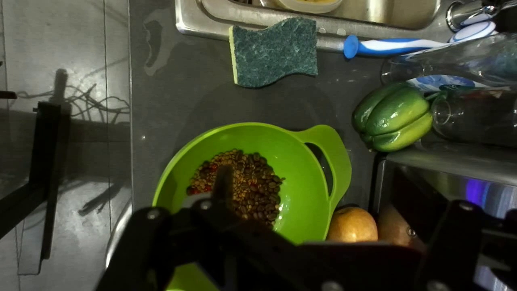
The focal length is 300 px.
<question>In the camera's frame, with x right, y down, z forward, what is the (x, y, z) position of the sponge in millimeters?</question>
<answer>17, -111, 352</answer>
